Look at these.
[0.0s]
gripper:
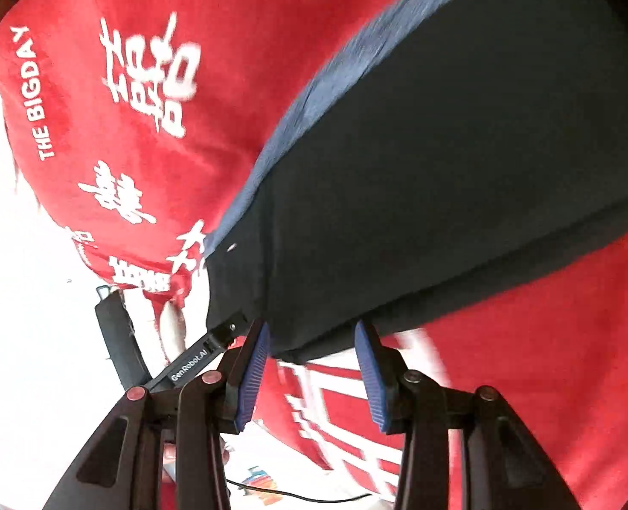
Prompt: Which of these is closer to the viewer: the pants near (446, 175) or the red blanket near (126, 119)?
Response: the pants

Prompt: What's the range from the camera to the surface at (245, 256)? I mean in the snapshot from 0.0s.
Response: roughly 34.0 cm

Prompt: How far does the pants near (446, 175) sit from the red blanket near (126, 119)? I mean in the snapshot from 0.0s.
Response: roughly 39.0 cm

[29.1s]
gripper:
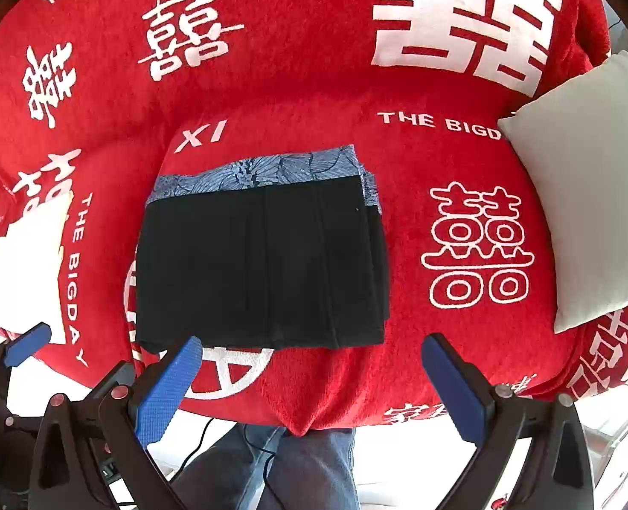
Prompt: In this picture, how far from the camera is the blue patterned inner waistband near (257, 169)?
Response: roughly 26.3 cm

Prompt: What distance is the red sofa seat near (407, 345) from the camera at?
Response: roughly 28.1 cm

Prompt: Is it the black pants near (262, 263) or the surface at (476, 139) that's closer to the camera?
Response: the black pants near (262, 263)

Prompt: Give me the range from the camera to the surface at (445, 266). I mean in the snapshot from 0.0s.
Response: roughly 12.0 cm

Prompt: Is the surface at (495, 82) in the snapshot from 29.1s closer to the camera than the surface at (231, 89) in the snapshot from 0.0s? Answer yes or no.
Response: no

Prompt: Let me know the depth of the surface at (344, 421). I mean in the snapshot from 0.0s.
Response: roughly 20.3 cm

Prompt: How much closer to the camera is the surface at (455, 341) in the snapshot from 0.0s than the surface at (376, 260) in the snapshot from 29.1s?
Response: 12.4 cm

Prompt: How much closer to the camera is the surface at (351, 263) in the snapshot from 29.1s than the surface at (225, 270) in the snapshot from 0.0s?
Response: 17.3 cm

